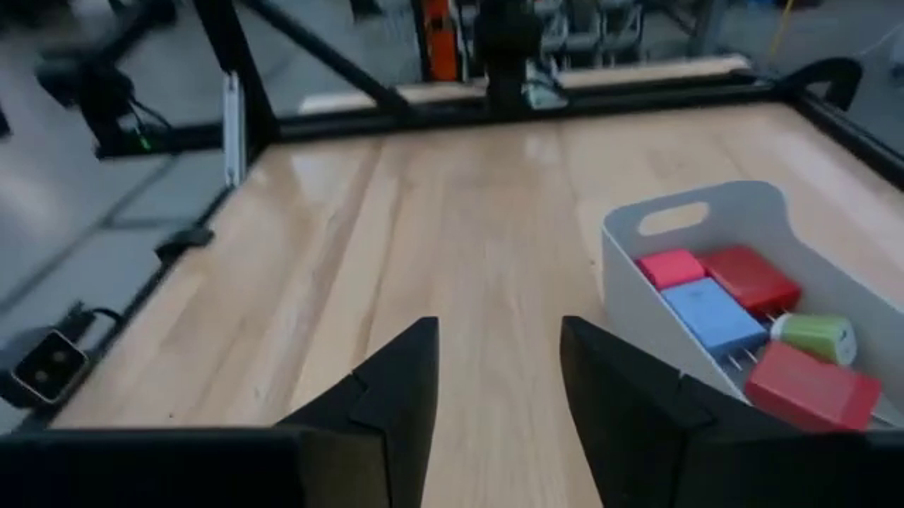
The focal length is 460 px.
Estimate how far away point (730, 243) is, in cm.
36.1
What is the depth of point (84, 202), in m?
2.42
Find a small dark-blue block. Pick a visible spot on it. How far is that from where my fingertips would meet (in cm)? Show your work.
Where the fingertips would meet: at (498, 335), depth ≈ 10.9 cm
Small dark-blue block: at (726, 330), depth ≈ 29.8 cm
Forward = object depth - fingertip depth = 29.8 - 10.9 = 18.9 cm
Right of the fingertips ≈ 16.8 cm
Down from the fingertips ≈ 2.9 cm
Distance = sqrt(forward^2 + right^2 + down^2) = sqrt(18.9^2 + 16.8^2 + 2.9^2) = 25.5 cm
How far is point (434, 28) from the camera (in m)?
2.51
